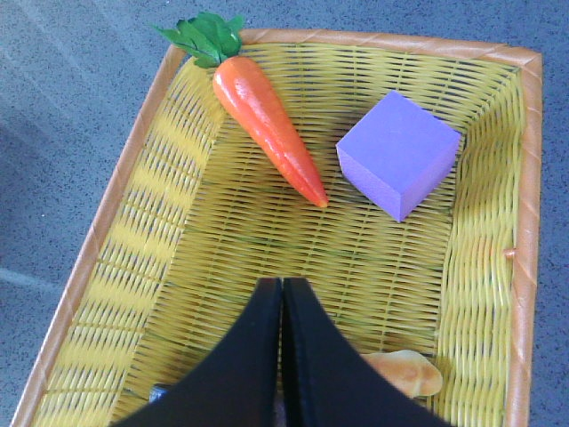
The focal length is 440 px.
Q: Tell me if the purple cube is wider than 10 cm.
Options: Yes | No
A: No
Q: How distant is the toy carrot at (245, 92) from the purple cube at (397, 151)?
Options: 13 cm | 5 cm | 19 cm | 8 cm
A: 13 cm
